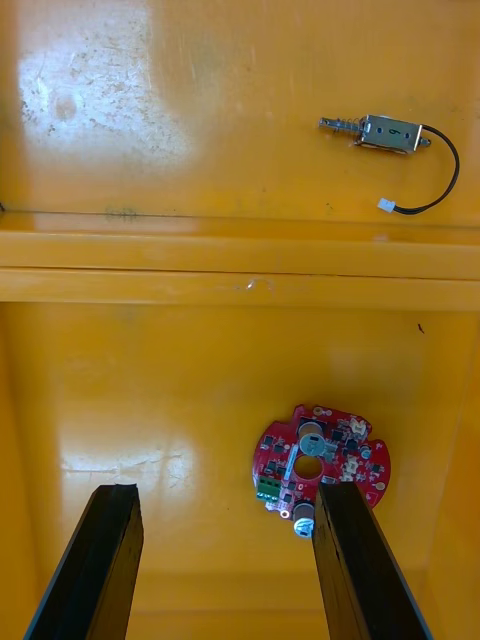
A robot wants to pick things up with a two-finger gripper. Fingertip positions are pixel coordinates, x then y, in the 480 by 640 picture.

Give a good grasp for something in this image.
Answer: [[356, 168], [374, 97]]

